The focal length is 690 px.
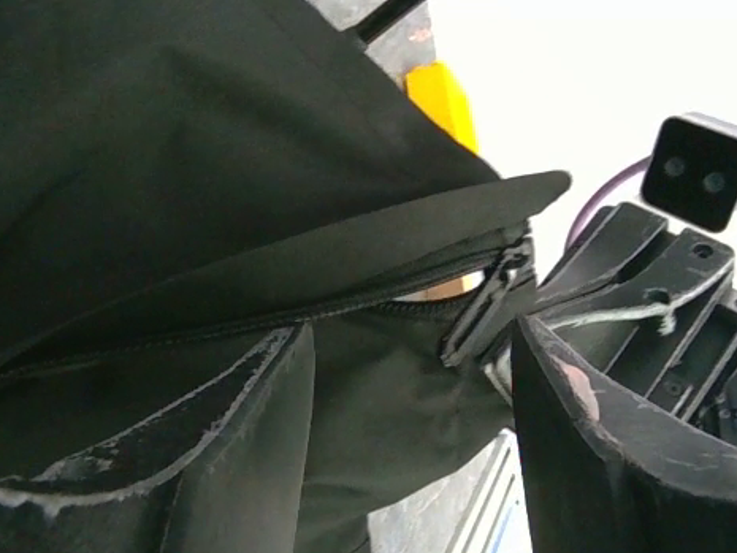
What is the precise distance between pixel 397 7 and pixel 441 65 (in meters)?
0.14

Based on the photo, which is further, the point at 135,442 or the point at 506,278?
the point at 506,278

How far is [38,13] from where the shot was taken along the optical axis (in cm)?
20.0

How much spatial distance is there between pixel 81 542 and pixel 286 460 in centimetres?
6.9

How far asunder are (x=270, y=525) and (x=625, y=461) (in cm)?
5.5

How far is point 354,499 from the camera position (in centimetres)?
20.8

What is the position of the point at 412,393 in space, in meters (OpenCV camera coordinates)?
(0.013, 0.032, 0.189)

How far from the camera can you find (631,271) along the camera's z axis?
0.807 ft

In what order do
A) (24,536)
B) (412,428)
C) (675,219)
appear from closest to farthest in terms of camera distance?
(24,536) → (412,428) → (675,219)

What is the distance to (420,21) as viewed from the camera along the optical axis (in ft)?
1.85

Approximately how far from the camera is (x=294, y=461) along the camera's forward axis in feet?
0.40

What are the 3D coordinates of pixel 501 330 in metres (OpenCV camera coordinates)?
(0.036, 0.015, 0.185)

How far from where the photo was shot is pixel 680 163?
27.8 centimetres

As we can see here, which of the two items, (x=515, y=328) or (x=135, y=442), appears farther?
(x=515, y=328)

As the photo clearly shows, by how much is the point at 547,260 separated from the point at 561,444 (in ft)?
1.84

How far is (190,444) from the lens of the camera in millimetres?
85

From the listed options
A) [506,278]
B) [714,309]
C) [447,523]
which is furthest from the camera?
[447,523]

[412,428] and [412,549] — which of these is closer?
[412,428]

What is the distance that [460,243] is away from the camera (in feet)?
0.55

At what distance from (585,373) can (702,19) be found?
55.6 centimetres

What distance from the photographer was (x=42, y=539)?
4.7 cm

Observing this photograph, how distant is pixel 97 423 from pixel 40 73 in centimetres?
10.1

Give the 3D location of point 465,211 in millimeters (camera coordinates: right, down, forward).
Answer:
(24, -16, 163)
